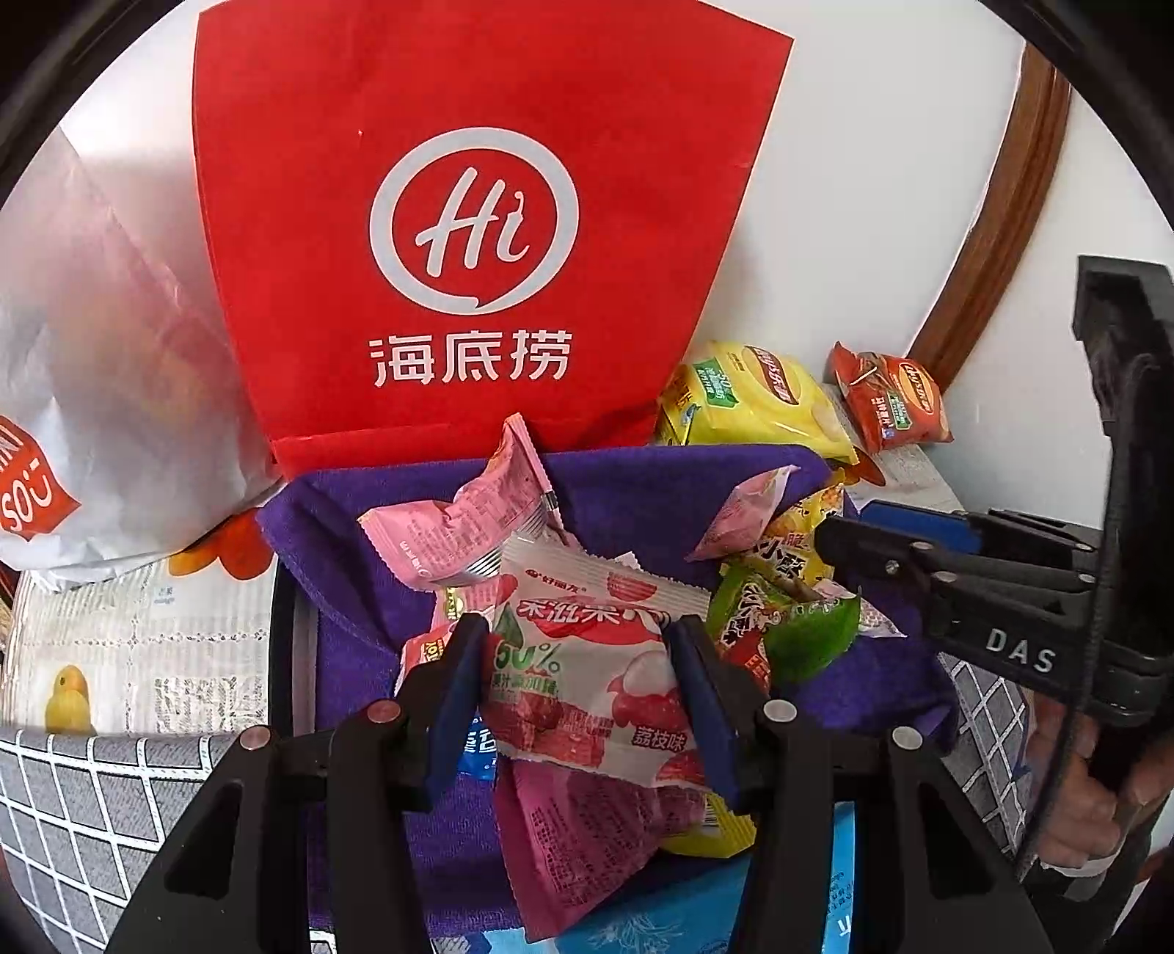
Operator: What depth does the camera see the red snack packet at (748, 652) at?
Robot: 17.7 centimetres
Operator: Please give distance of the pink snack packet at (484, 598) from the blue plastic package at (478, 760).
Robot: 6.9 centimetres
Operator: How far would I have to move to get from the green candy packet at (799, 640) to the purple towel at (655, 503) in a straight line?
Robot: 11.9 centimetres
